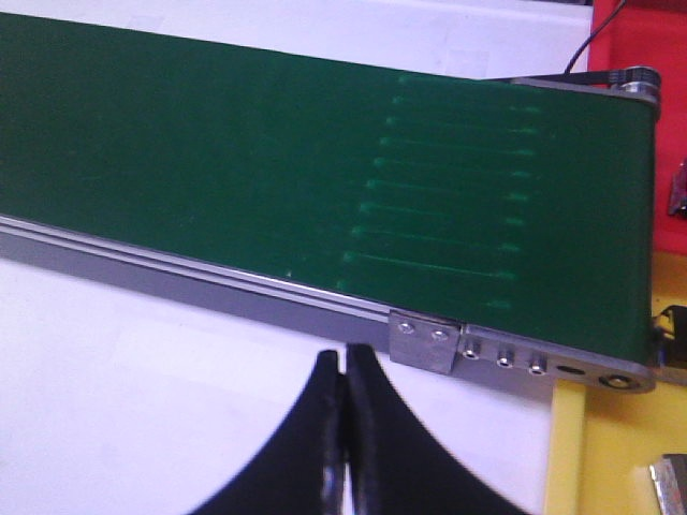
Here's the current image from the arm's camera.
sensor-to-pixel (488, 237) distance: 26 cm
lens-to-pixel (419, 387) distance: 29 cm
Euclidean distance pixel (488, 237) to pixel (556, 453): 10 cm
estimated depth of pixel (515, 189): 27 cm
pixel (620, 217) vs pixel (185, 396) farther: pixel (185, 396)
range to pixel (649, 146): 28 cm
